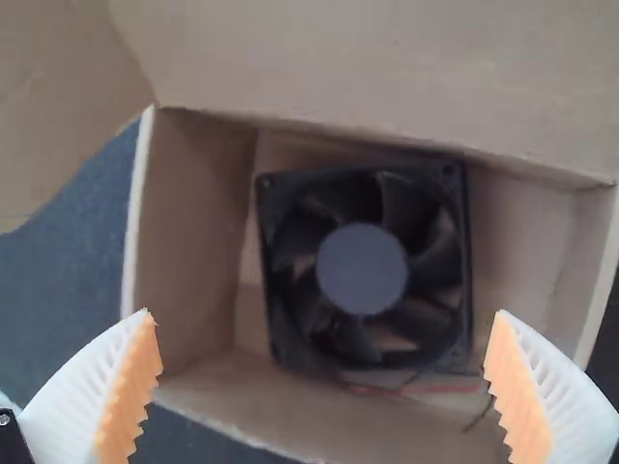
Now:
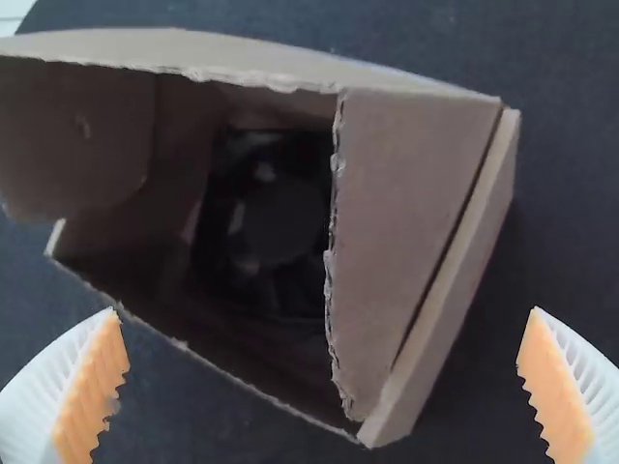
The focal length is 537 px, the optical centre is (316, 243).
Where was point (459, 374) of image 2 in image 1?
hidden
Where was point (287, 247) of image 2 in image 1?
[376, 305]
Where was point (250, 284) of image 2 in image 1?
[337, 335]
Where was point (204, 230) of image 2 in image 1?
[275, 287]
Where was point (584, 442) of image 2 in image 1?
on the gripper
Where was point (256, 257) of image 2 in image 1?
[341, 312]
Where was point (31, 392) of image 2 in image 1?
on the gripper
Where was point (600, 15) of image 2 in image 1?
out of view
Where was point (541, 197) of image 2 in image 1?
out of view
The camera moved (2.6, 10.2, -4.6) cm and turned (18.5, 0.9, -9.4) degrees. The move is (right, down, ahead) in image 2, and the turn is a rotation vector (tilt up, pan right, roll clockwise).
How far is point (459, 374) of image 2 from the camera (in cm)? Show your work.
In image 1: hidden, so can't triangulate
Depth ≈ 24.0 cm
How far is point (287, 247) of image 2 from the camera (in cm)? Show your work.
In image 1: (376, 305)
Lens distortion: small
Corrected for the turn = (376, 305) rotated by (-18.5, -0.9, 9.4) degrees = (346, 503)
Parallax in y = 503 - 247 = 256 px
Pixels from centre = 503 - 243 = 260 px
Depth = (focal length * move down - pixels from centre * move ahead) / parallax = (537 * 10.2 - 260 * (-4.6)) / 256 = (5477.4 - (-1196)) / 256 = 6673.4 / 256 = 26.1 cm
